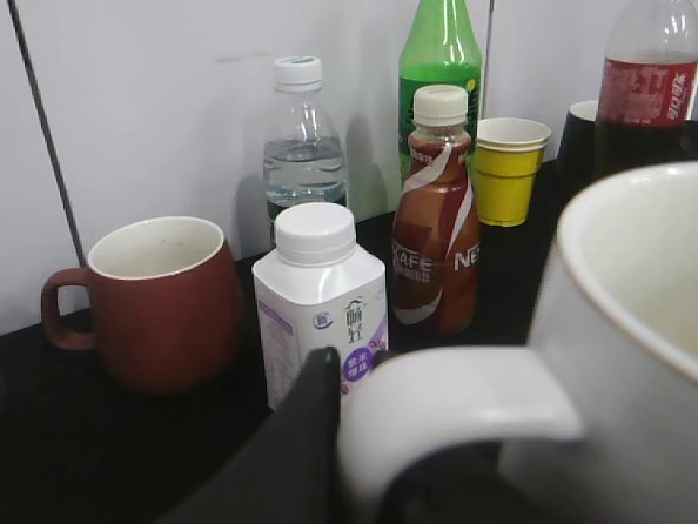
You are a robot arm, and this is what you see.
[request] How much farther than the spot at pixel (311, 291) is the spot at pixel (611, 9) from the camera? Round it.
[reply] 33 cm
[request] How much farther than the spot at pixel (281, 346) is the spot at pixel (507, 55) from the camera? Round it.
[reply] 26 cm
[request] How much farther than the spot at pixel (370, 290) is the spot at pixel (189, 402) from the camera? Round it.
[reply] 5 cm
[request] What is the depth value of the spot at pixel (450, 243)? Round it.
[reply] 35 cm
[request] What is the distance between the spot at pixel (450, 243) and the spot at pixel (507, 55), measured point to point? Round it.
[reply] 29 cm
